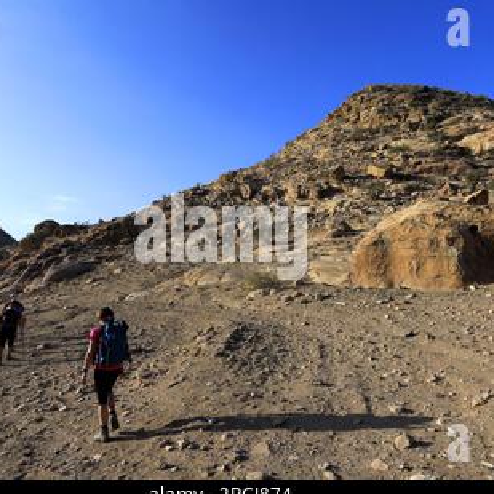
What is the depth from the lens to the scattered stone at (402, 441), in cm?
571.1
